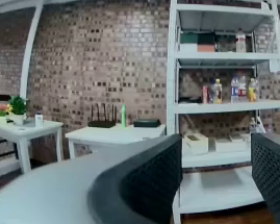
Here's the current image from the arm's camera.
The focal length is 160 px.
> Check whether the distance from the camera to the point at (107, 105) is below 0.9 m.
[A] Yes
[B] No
B
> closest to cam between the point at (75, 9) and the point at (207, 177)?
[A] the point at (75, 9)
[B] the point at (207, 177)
B
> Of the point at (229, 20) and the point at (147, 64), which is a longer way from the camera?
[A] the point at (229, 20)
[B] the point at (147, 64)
B
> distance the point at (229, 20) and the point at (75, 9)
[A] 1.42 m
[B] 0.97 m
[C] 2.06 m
C
